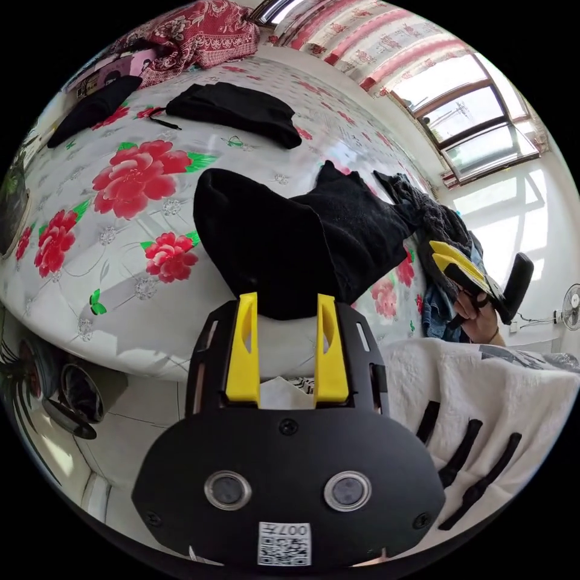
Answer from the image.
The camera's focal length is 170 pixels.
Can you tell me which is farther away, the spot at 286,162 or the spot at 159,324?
The spot at 286,162 is deeper.
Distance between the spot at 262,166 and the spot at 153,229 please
Roughly 10.7in in a straight line.
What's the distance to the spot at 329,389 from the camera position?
It's about 2.5in away.
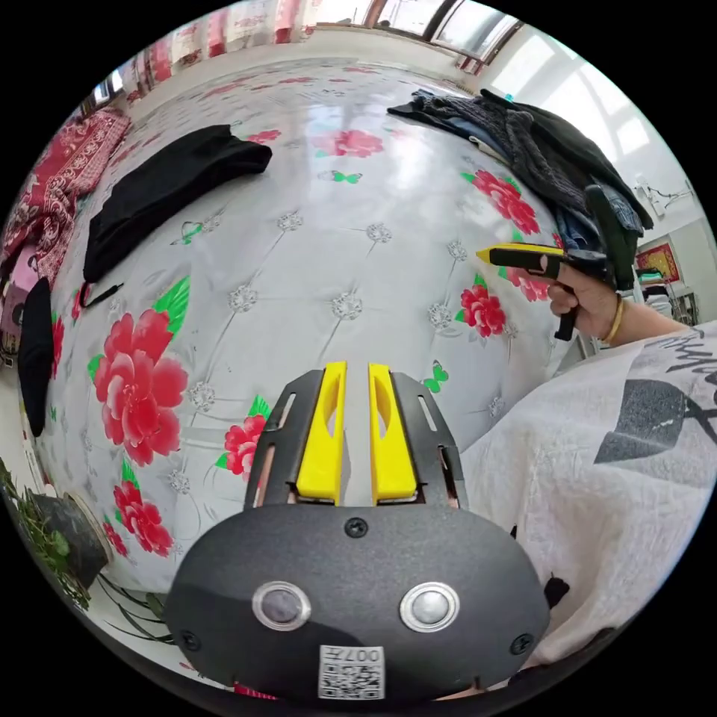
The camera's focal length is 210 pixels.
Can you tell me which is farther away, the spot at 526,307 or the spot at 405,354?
The spot at 526,307 is deeper.
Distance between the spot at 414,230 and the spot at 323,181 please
Roughly 6.6in in a straight line.
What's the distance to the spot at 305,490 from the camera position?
It's about 2.3in away.
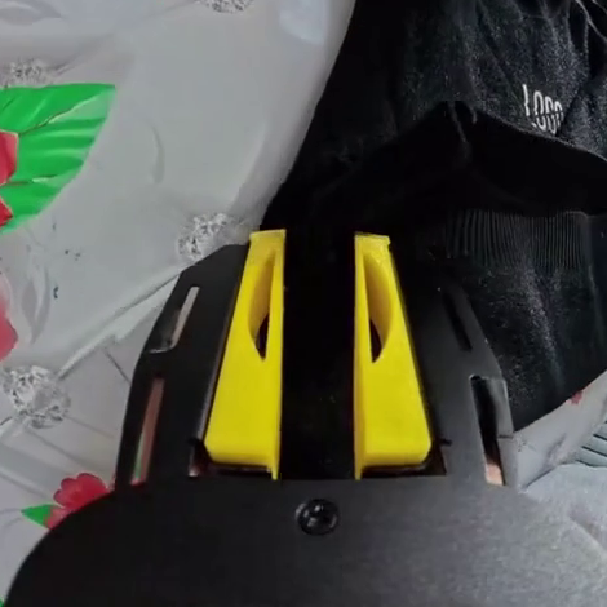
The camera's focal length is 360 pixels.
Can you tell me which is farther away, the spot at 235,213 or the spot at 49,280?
The spot at 235,213 is deeper.
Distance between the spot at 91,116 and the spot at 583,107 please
Roughly 19.4in in a straight line.
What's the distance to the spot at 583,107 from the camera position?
It's about 12.2in away.
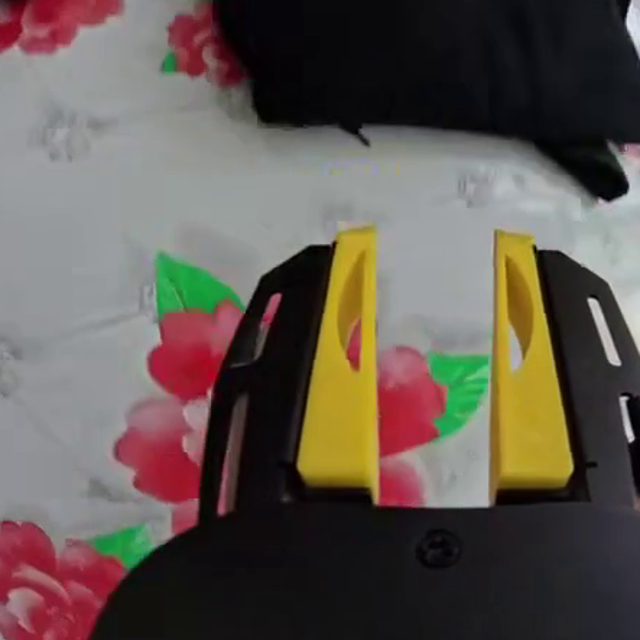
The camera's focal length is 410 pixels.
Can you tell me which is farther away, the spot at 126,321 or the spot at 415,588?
The spot at 126,321 is deeper.
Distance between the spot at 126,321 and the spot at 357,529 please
Roughly 9.1in in a straight line.
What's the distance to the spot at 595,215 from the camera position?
It's about 14.2in away.
